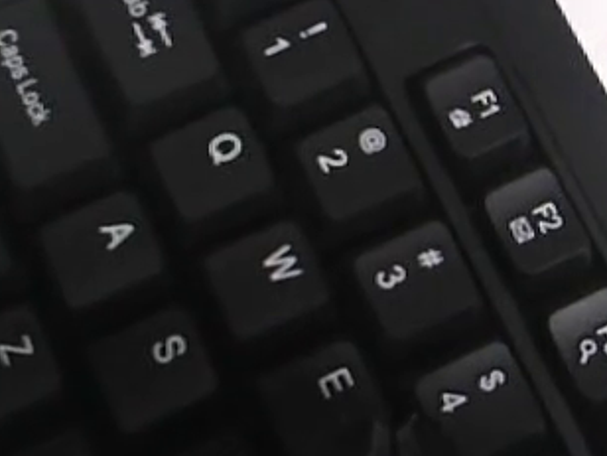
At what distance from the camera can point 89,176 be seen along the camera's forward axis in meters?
0.14

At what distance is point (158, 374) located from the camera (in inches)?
5.30

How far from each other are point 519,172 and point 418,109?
17 mm

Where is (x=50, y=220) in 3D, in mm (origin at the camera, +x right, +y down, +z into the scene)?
(-36, -1, 142)

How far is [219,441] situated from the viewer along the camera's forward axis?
13.2 centimetres

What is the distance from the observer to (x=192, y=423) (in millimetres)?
133

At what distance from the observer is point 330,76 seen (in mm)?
143

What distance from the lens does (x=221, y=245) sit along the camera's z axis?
139mm

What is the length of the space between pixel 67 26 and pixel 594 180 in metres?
0.08

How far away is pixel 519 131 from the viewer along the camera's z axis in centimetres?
13.8

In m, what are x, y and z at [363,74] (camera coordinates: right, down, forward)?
(0.009, -0.022, 0.143)

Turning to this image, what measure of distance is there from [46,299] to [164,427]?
0.03 m

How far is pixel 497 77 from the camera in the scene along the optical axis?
0.14m

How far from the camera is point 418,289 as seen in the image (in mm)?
134

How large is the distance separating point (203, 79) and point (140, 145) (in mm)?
13

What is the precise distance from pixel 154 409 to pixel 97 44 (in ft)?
0.18

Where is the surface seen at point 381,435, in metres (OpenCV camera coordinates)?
(0.009, 0.023, 0.109)
